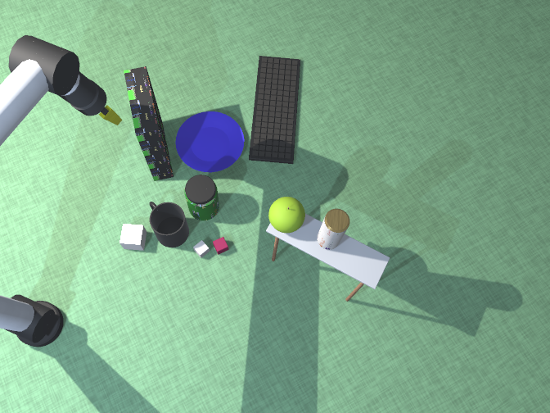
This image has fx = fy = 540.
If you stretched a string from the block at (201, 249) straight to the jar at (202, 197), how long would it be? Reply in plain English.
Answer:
That's roughly 0.15m.
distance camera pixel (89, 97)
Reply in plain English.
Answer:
Estimated at 1.12m.
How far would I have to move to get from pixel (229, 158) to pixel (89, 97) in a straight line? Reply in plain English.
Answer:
About 0.50m, straight-line.
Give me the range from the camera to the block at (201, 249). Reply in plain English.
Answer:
Somewhere near 1.42m.
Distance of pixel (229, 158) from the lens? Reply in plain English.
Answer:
Roughly 1.54m.
